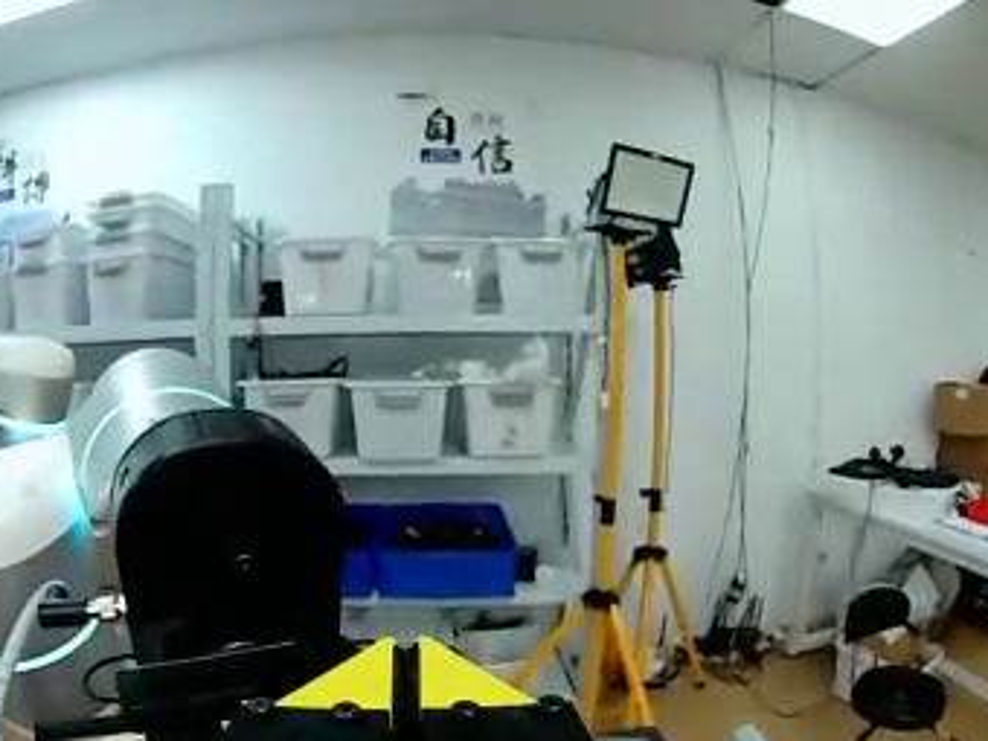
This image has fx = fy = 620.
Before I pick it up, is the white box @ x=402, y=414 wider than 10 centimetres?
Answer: yes
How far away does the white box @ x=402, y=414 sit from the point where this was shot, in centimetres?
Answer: 171.3 centimetres, roughly.
